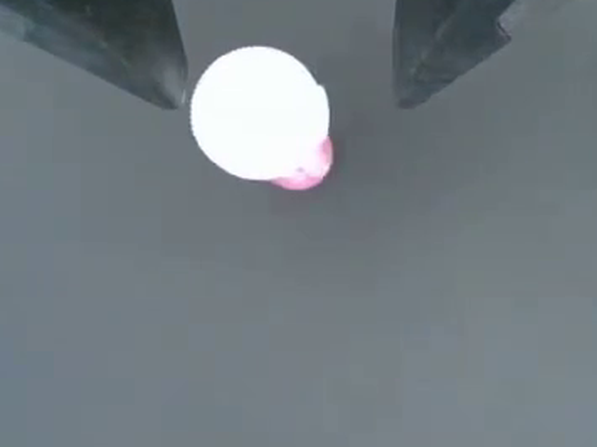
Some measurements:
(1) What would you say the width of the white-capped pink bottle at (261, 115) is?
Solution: 2.5 cm
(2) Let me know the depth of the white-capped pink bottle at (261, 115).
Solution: 9.5 cm
